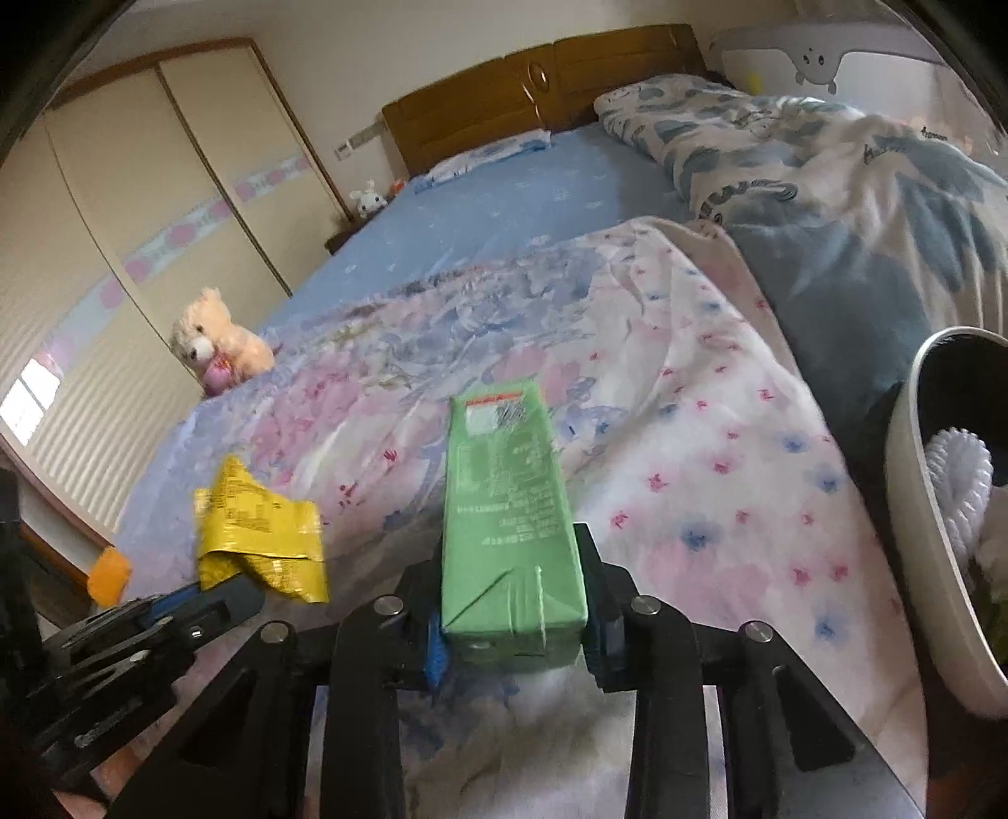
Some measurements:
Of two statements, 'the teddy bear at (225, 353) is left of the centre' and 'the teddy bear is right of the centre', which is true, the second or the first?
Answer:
The first.
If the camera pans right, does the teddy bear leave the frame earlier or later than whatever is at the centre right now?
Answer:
Earlier.
